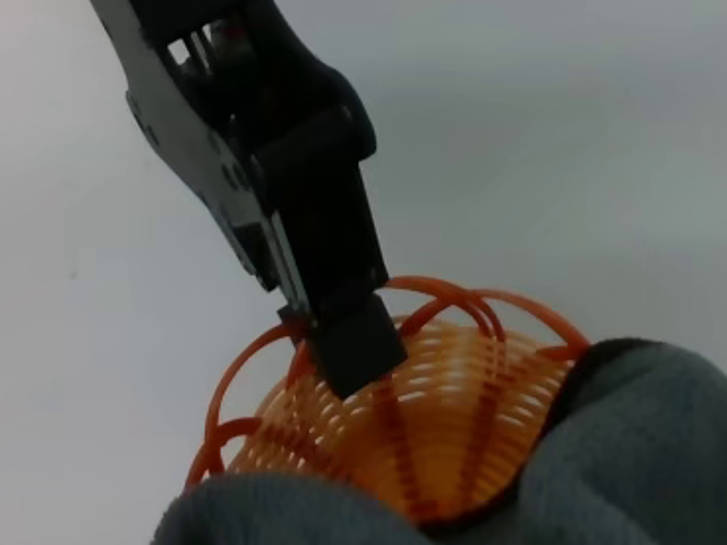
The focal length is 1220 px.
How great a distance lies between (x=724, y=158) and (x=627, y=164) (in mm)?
34

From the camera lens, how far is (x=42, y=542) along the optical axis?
40.0cm

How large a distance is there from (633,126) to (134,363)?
0.197 meters

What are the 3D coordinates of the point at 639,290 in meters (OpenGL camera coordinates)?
(0.095, -0.006, -0.432)

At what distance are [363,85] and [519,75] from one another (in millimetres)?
57

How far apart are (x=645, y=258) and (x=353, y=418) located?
20.9 cm

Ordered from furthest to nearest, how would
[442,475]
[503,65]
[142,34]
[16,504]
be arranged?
[503,65], [16,504], [442,475], [142,34]

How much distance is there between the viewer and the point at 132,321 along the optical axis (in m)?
0.417

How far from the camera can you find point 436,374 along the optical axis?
0.256 meters

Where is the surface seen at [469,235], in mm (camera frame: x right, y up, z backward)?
(38, 13, -436)

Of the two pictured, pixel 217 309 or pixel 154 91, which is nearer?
pixel 154 91

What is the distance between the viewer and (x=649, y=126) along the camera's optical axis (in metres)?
0.449

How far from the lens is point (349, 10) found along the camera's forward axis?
1.499 feet

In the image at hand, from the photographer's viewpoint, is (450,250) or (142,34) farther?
(450,250)

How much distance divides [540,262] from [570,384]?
0.660 ft

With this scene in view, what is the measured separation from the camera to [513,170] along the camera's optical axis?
442mm

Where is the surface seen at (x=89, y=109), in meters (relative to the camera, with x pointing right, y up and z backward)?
(-0.098, 0.059, -0.433)

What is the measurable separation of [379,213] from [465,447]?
0.610 ft

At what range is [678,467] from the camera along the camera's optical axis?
0.214m

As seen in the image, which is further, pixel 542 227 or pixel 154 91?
pixel 542 227

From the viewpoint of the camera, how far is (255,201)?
0.672 ft

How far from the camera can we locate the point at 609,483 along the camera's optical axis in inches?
7.97

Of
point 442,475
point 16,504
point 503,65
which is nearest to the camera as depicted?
point 442,475
